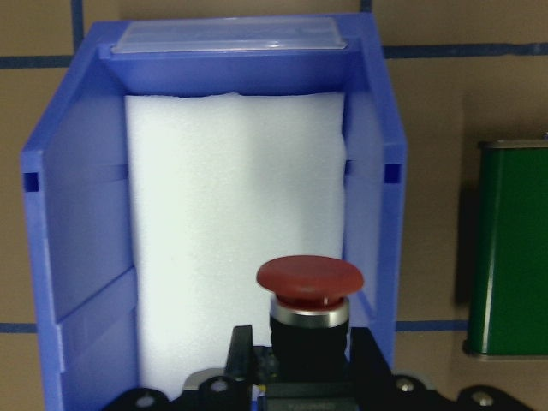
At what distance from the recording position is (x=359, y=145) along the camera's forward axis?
26.6 centimetres

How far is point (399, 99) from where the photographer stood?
333mm

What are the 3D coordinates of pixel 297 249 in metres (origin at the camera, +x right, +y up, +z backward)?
(0.017, -0.034, -0.322)

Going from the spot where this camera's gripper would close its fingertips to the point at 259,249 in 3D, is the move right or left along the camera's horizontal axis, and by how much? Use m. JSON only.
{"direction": "left", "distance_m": 0.026}

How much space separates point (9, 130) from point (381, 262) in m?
0.327

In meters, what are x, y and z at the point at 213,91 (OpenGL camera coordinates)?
(-0.048, 0.089, -0.305)

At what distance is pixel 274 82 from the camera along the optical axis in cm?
29.7

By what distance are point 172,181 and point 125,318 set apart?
11.3cm

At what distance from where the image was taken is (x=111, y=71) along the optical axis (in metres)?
0.283

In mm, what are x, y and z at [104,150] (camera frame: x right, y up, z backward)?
(-120, 40, -277)

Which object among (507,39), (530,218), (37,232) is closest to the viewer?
(37,232)

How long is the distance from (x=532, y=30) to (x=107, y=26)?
0.333 meters

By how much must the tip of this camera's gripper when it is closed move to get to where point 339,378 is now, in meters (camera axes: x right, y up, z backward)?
(0.010, -0.005, 0.017)

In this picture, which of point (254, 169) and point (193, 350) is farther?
point (193, 350)

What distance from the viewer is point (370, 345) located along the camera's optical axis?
0.139 m

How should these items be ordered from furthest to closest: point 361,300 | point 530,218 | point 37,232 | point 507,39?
point 507,39
point 530,218
point 361,300
point 37,232

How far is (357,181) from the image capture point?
10.54 inches

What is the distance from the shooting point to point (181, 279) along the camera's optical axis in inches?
12.89

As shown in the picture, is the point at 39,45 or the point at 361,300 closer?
the point at 361,300

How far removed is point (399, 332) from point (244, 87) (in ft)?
0.834

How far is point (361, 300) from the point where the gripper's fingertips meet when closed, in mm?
90

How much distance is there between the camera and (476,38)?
32.6 cm

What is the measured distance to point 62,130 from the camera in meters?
0.229

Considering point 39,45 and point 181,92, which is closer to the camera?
point 181,92

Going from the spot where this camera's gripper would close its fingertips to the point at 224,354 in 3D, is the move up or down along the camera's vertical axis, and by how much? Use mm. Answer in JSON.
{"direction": "down", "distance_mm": 68}

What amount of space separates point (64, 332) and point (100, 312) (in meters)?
0.042

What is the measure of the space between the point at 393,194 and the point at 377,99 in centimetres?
5.6
